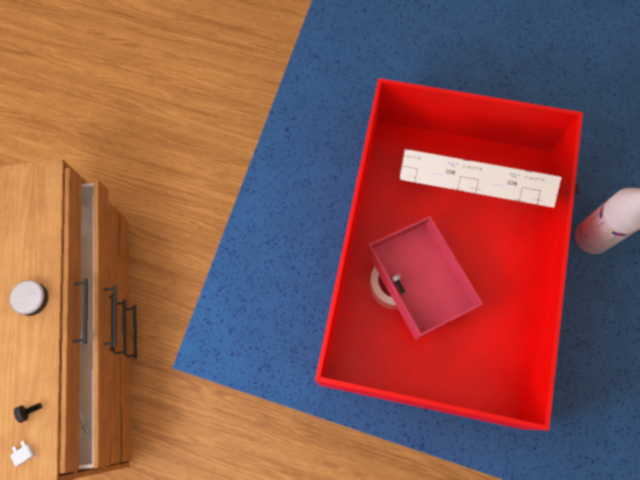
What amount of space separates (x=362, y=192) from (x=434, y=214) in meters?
0.16

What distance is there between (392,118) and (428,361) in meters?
0.53

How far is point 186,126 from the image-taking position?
7.248ft

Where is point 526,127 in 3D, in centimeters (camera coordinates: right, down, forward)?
(42.7, -23.3, 127.2)

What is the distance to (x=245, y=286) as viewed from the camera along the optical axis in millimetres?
1291

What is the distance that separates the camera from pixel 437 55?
1427 millimetres

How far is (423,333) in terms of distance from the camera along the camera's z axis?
115.2 cm

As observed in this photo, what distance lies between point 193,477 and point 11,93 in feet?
5.01

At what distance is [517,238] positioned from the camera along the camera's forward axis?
1.29 meters

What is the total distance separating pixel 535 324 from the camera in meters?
1.21

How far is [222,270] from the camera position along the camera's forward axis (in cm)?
130.3

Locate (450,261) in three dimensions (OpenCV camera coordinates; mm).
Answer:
(261, 43, 1232)

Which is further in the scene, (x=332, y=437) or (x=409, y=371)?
(x=332, y=437)

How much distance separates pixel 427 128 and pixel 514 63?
26.5cm

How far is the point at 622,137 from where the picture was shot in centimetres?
135.2

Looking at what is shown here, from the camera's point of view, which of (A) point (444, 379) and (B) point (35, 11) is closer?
(A) point (444, 379)

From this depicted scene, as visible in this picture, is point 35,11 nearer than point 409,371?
No

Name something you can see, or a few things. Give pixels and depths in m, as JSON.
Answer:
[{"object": "box", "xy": [480, 178], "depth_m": 1.119}]
